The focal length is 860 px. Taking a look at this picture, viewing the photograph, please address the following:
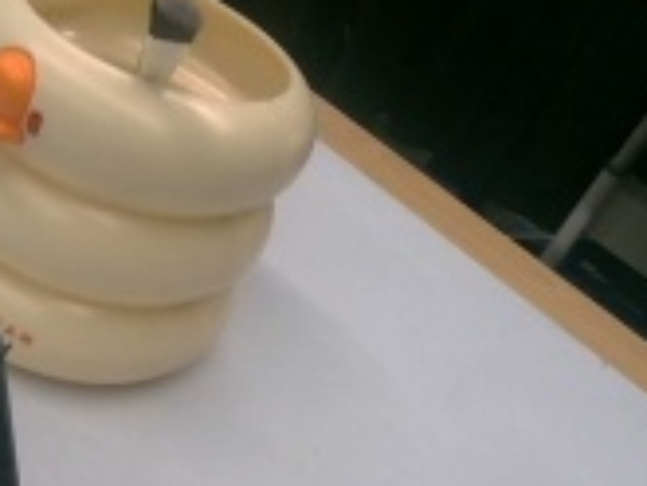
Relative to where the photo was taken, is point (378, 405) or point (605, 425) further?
point (605, 425)

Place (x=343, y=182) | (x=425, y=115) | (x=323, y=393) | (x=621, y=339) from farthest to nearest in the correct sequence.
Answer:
(x=425, y=115), (x=621, y=339), (x=343, y=182), (x=323, y=393)

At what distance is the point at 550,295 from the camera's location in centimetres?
49.8

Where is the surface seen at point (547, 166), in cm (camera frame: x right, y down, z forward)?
(54.7, -18.4, 211.6)

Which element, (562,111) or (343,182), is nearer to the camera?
(343,182)

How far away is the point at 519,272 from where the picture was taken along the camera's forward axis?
0.502m

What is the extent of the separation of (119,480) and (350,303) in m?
0.149

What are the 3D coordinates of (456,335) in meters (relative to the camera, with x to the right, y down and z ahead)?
(0.059, 0.041, 0.376)

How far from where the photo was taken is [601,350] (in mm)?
468

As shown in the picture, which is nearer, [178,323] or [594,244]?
[178,323]

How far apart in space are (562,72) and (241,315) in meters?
1.828

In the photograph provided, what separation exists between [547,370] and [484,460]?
0.290 ft

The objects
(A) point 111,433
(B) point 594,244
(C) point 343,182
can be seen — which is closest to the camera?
(A) point 111,433

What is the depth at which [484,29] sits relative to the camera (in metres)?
2.085

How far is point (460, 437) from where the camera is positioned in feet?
1.048

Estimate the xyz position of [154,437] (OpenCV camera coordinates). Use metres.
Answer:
(-0.051, 0.059, 0.253)

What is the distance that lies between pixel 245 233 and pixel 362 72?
160.4 centimetres

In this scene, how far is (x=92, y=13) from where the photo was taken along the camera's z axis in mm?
273

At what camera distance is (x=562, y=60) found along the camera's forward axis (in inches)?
78.64

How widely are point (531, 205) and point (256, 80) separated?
6.462ft

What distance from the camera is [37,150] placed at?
0.679ft

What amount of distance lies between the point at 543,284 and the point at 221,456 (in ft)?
0.967

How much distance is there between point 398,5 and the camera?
5.561 feet
